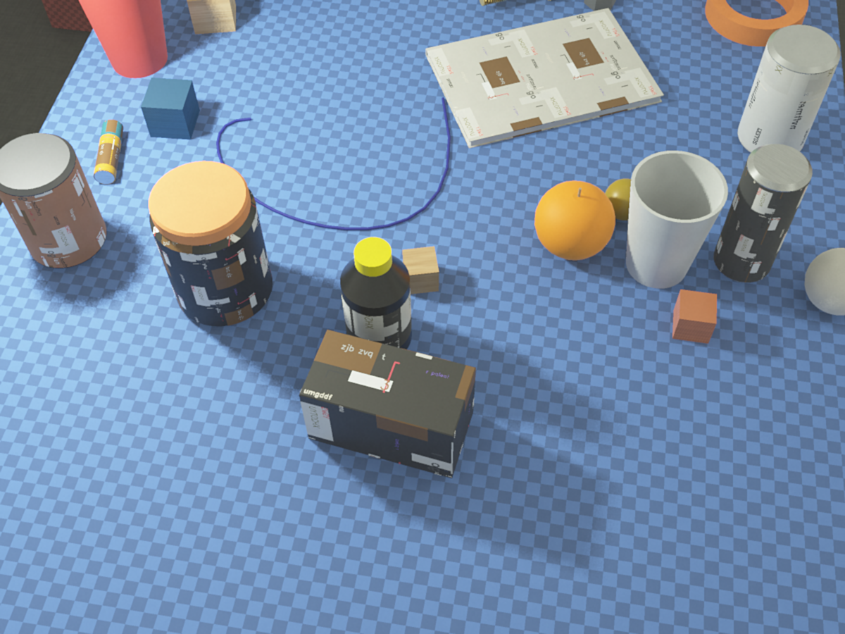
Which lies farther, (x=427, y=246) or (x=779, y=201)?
(x=427, y=246)

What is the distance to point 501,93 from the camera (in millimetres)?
1073

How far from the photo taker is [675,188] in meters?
0.92

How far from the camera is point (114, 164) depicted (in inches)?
40.00

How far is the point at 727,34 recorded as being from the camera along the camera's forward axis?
1.13 meters

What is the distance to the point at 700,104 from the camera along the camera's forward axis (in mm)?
1075

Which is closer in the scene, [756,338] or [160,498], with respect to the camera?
[160,498]

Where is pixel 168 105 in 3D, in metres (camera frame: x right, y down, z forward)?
(-0.253, -0.211, 1.023)

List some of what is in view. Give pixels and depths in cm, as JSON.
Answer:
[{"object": "battery", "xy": [108, 151], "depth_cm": 101.9}, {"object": "box", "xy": [389, 402], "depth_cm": 79.2}]

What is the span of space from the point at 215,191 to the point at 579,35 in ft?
1.60

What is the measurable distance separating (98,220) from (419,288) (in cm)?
30.7

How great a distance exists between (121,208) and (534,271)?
40.7 centimetres

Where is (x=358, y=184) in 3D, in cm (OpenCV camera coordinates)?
(-6.4, -13.1, 101.7)

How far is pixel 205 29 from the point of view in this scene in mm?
1143

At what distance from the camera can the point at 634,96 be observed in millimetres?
1069

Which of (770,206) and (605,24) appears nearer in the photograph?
(770,206)

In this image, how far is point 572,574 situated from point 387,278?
0.893ft

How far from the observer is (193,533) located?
2.664 feet
